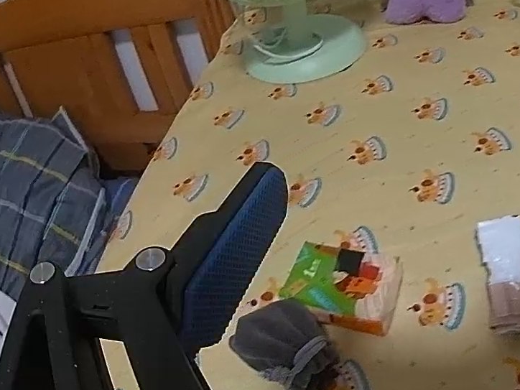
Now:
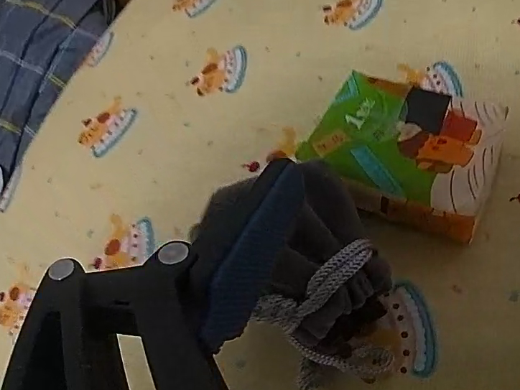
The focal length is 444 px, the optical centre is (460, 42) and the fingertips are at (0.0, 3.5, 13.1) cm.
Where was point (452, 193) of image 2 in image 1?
[367, 309]
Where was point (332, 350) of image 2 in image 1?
out of view
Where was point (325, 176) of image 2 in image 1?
[294, 304]
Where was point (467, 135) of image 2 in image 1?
[374, 276]
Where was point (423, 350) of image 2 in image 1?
out of view
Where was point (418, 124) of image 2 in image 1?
[346, 271]
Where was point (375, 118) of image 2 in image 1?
[321, 270]
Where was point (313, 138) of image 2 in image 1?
[286, 284]
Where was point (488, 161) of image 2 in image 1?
[387, 289]
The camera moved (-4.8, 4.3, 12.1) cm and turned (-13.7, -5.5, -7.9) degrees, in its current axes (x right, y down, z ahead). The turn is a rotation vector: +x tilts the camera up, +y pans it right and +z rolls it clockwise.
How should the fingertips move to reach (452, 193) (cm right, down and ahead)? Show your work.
Same point in image 1: (367, 309)
Lens distortion: too large to triangulate
Depth ≈ 14.5 cm
Right of the camera ≈ -0.3 cm
Down from the camera ≈ 5.1 cm
Offset = (right, down, depth) − fingertips = (-0.3, 5.1, 14.5) − (0.0, 3.5, 13.1) = (-0.3, 1.6, 1.4) cm
Would the fingertips close on that exact spot? no
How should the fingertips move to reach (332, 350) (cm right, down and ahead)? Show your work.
Same point in image 1: out of view, so can't triangulate
Depth ≈ 11.1 cm
Right of the camera ≈ -4.0 cm
Down from the camera ≈ 9.7 cm
Offset = (right, down, depth) − fingertips = (-4.0, 9.7, 11.1) − (0.0, 3.5, 13.1) = (-4.0, 6.2, -2.0) cm
Would the fingertips close on that exact spot? no
